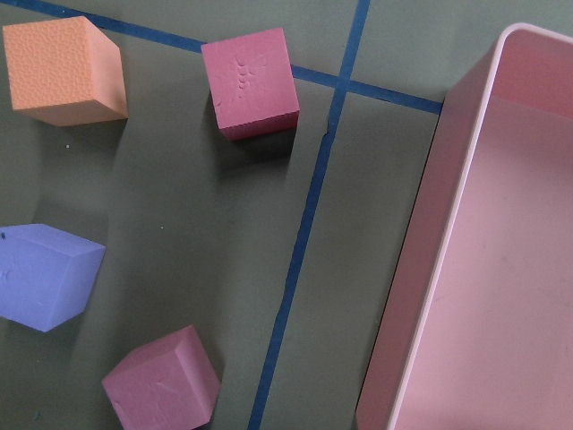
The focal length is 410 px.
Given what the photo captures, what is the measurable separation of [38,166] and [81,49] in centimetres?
11.9

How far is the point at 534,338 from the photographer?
0.358m

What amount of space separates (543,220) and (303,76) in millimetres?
239

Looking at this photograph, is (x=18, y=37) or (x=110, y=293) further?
(x=110, y=293)

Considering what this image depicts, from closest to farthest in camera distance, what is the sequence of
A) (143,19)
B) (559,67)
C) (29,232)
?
(559,67), (29,232), (143,19)

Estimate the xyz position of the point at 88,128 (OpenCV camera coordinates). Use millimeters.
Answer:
(-170, -73, 353)

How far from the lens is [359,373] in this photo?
1.180ft

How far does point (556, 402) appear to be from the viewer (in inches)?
14.16

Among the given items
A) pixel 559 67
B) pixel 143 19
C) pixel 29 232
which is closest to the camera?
pixel 559 67

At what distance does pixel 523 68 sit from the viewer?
298 mm

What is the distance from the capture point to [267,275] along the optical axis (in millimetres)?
357

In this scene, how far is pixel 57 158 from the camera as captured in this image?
353mm

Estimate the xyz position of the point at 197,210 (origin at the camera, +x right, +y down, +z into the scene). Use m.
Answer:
(-0.077, -0.002, 0.355)

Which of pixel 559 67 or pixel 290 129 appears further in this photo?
pixel 290 129

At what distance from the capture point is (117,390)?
0.984 ft

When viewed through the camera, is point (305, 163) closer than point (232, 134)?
No

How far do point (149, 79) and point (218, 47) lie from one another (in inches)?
3.46

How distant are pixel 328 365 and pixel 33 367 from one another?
0.256 m

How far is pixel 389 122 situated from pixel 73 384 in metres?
0.355

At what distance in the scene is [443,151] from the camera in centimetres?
30.9

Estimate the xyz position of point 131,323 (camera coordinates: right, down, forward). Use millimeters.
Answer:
(-135, 95, 358)

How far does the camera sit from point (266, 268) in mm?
357

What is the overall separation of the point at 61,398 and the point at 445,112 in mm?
407
